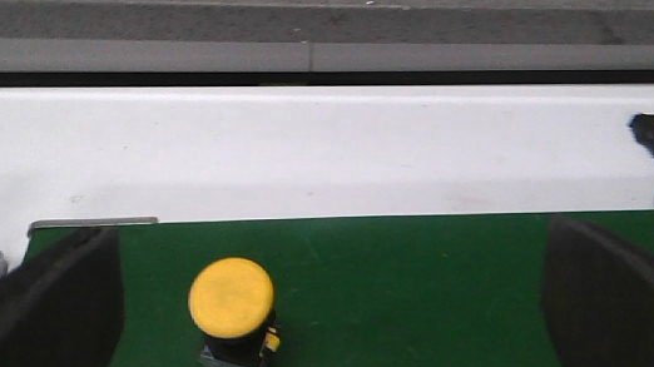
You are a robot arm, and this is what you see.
Prompt: Does the yellow button stretch wider than 19 mm? (yes/no)
Response: yes

